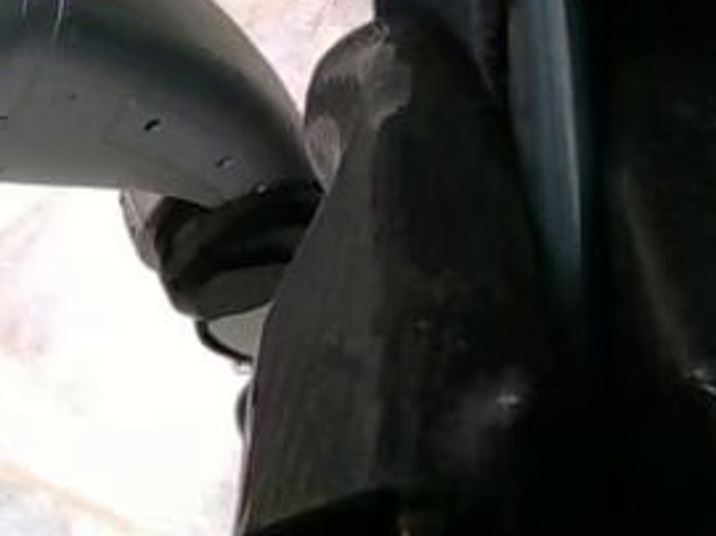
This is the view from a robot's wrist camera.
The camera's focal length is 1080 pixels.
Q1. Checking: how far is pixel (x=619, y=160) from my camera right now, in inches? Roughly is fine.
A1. 3 inches.

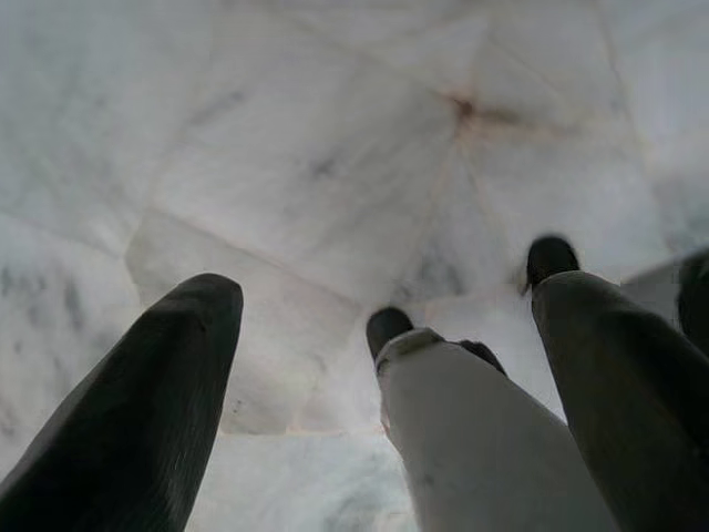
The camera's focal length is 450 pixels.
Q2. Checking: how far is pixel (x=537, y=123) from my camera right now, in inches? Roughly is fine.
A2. 23 inches.

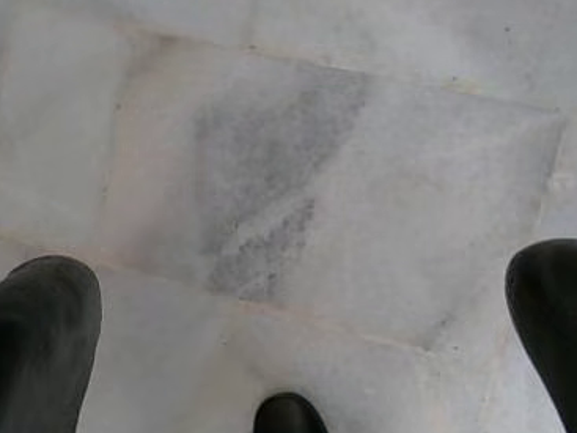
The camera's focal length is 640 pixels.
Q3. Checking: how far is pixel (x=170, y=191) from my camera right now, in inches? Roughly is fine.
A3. 25 inches.

